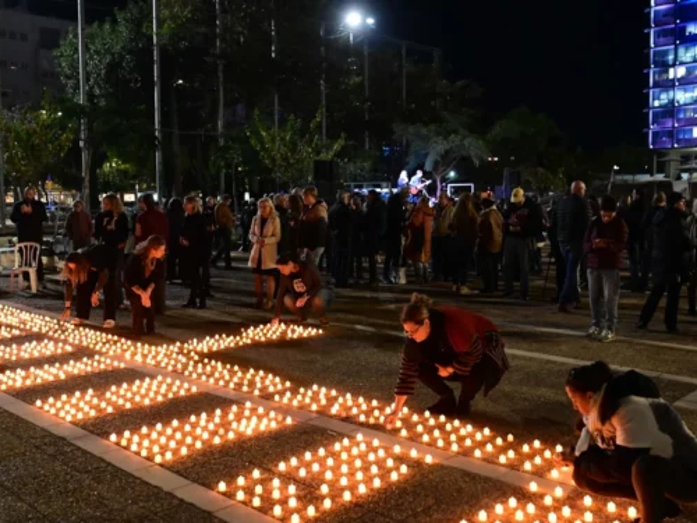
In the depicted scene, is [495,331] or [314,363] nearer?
[495,331]

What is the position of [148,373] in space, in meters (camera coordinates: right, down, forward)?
(-1.95, 1.09, 7.92)

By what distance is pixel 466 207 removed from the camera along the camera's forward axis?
13.7m

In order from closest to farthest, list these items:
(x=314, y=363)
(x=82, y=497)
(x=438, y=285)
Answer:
(x=82, y=497), (x=314, y=363), (x=438, y=285)

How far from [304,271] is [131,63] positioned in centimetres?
3544

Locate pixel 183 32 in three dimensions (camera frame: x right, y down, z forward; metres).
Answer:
(-8.29, -11.47, 40.76)

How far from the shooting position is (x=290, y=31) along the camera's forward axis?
4319 centimetres

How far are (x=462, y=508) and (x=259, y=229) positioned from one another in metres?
7.40

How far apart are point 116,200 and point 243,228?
10574mm

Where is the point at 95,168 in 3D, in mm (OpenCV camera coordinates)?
(-13545, -5000, 43425)

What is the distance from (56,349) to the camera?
9.07m

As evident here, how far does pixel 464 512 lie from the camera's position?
176 inches

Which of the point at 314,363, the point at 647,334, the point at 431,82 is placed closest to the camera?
the point at 314,363

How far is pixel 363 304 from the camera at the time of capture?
40.6 feet

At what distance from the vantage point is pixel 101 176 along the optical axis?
48.5 m

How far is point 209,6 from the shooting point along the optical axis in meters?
42.5

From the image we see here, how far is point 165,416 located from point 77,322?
15.8ft

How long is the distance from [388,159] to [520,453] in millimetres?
56164

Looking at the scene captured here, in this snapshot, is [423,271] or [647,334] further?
[423,271]

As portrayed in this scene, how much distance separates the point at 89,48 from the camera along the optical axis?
4308cm

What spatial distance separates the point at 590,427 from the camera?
4110 millimetres

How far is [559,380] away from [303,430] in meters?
2.73

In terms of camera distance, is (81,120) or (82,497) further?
(81,120)
